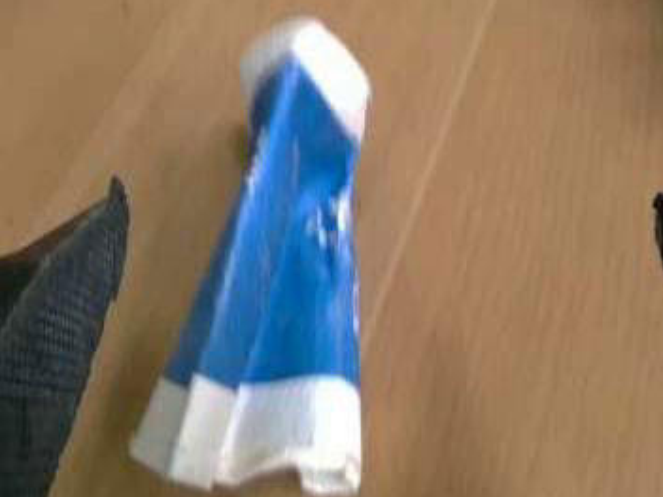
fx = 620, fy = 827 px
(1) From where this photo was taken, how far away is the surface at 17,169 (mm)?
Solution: 285
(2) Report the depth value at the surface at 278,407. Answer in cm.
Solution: 20.7
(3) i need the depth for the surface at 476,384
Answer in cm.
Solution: 24.2
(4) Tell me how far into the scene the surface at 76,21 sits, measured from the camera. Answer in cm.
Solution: 32.0
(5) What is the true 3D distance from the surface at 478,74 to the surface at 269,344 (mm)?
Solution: 156
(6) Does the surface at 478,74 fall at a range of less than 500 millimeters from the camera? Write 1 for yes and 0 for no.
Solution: 1
